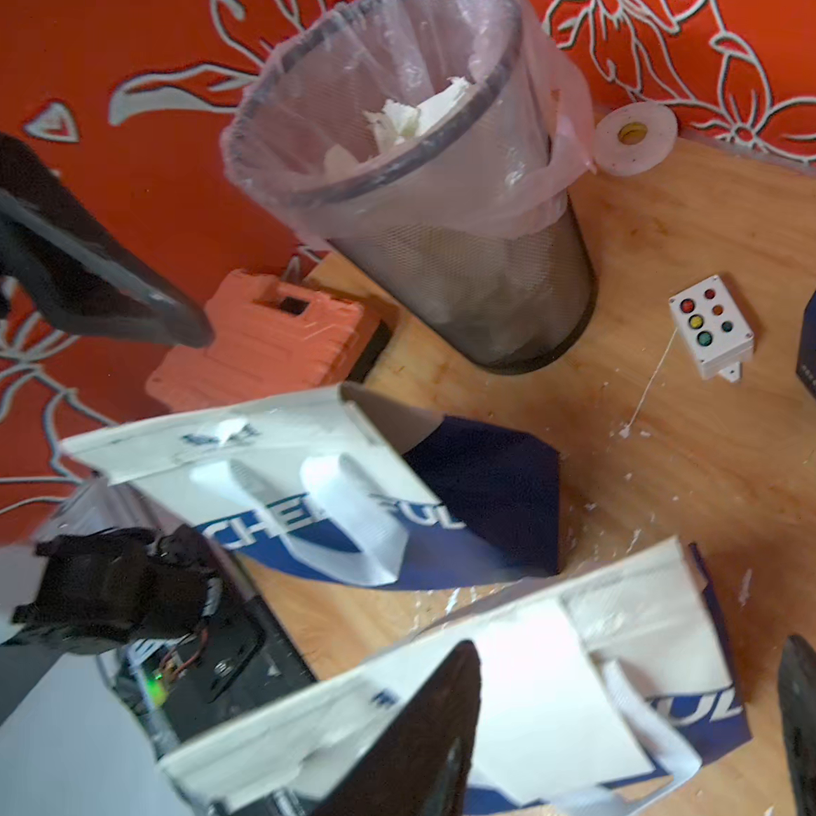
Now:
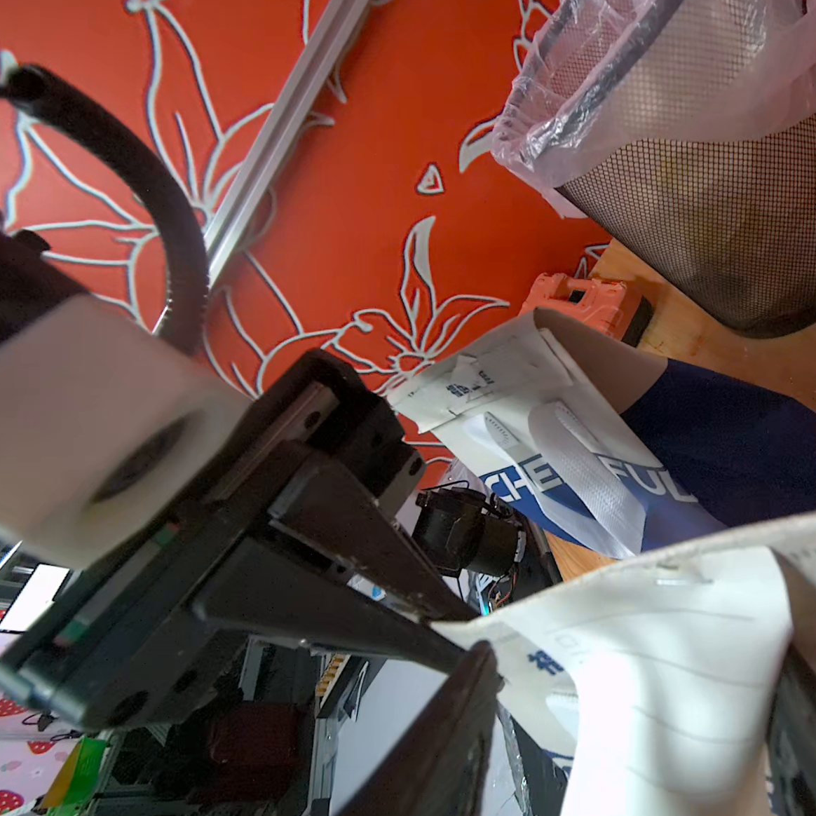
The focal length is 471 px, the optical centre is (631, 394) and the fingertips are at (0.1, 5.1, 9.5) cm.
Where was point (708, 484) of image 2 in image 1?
[471, 510]
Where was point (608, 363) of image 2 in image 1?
[397, 426]
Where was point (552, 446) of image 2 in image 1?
[329, 493]
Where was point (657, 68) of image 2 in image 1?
[437, 174]
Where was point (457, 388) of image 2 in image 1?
[197, 438]
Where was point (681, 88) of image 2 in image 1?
[455, 192]
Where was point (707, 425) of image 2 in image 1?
[467, 462]
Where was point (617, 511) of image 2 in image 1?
[386, 543]
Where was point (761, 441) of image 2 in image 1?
[511, 472]
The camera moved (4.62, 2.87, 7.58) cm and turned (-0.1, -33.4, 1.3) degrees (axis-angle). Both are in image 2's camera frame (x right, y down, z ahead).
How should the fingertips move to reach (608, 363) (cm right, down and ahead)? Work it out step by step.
Match in image 1: (397, 426)
Lens distortion: small
With the camera's turn undone = (397, 426) rotated by (0.1, 33.4, -1.3) degrees = (689, 424)
Disparity in x = 689 − 608 = 81 px
Pixels from centre = 689 − 631 = 58 px
Depth = (focal length × move right − pixels from centre × move ahead) / disparity = (471 × 4.62 − 58 × 7.58) / 81 = (2176.02 − 439.64) / 81 = 1736.38 / 81 = 21.4 cm
Right of the camera = (x − centre x) × depth / focal length = (608 − 631) × 21.4 / 471 = -1.0 cm
Down from the camera = (y − centre y) × depth / focal length = (363 − 394) × 21.4 / 471 = -1.4 cm
Offset = (right, down, depth) − fingertips = (-1.0, -1.4, 21.4) − (0.1, 5.1, 9.5) = (-1.1, -6.5, 11.9) cm
Between the fingers? no
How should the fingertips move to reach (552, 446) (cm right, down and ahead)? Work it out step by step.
Match in image 1: (329, 493)
Lens distortion: small
With the camera's turn undone = (329, 493) rotated by (0.1, 33.4, -1.3) degrees = (639, 480)
Disparity in x = 639 − 552 = 87 px
Pixels from centre = 639 − 631 = 8 px
Depth = (focal length × move right − pixels from centre × move ahead) / disparity = (471 × 4.62 − 8 × 7.58) / 87 = (2176.02 − 60.64) / 87 = 2115.38 / 87 = 24.3 cm
Right of the camera ≈ -4.1 cm
Down from the camera ≈ 2.5 cm
Offset = (right, down, depth) − fingertips = (-4.1, 2.5, 24.3) − (0.1, 5.1, 9.5) = (-4.2, -2.6, 14.8) cm
Between the fingers? no
